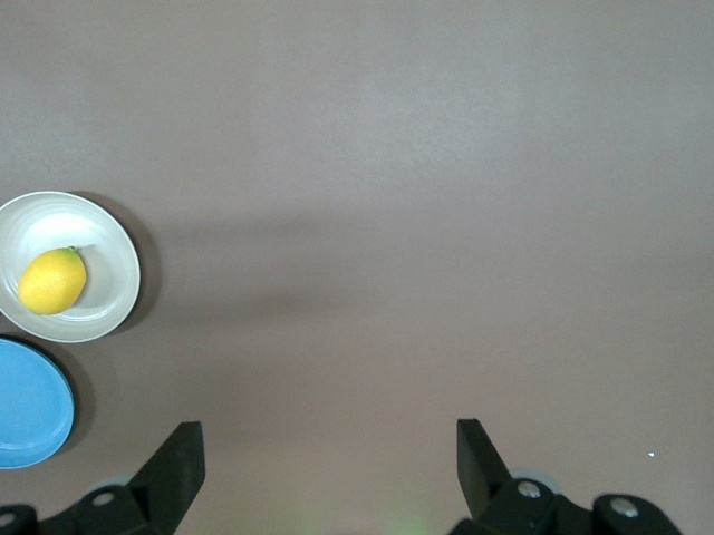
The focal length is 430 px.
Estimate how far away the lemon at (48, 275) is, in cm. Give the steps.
True size ≈ 6.5 cm
Edge pixels: (33, 260), (74, 301)
Apparent size = √((74 − 33)² + (301 − 260)²) = 58 px
Distance = focal length × true size / apparent size = 430 × 6.5 / 58 = 48.2 cm
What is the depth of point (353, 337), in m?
0.604
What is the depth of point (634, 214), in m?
0.576
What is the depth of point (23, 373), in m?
0.589
